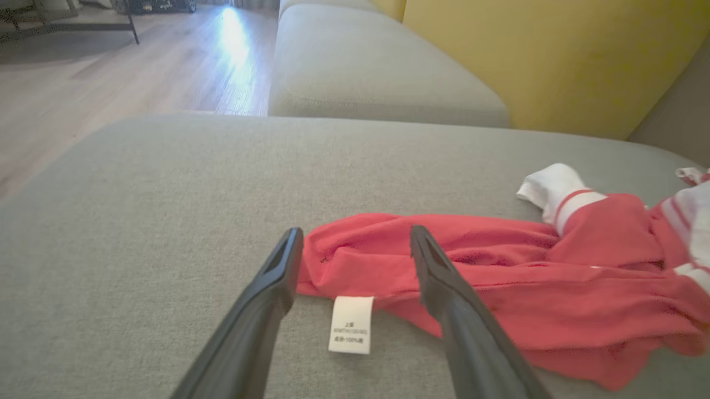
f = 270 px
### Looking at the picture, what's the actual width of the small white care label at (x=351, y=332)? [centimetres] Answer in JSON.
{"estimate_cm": 2.3}

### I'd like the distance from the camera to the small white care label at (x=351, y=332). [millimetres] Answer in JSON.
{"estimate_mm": 154}

